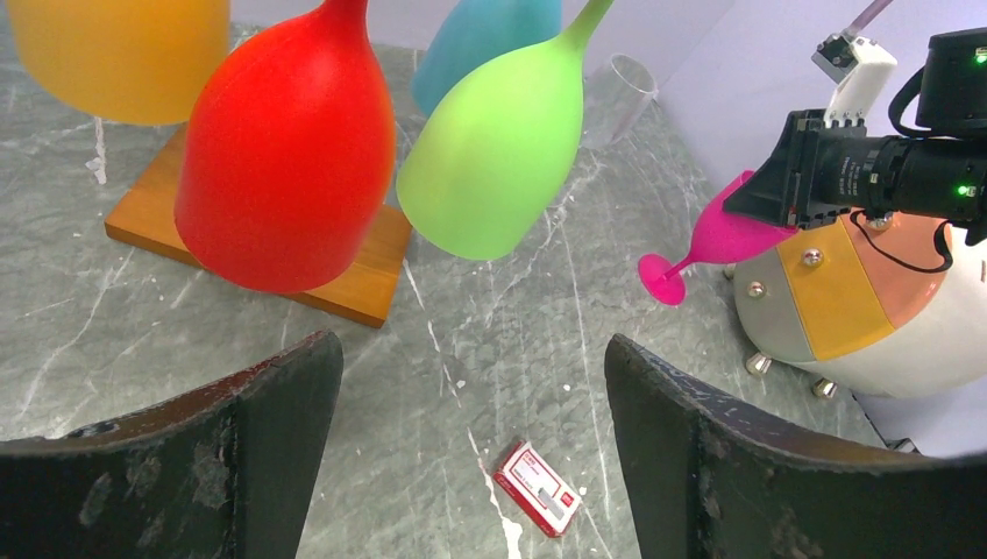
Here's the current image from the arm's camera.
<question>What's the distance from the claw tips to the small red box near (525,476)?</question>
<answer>29.1 centimeters.</answer>
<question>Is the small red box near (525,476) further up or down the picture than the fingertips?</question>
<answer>Down.</answer>
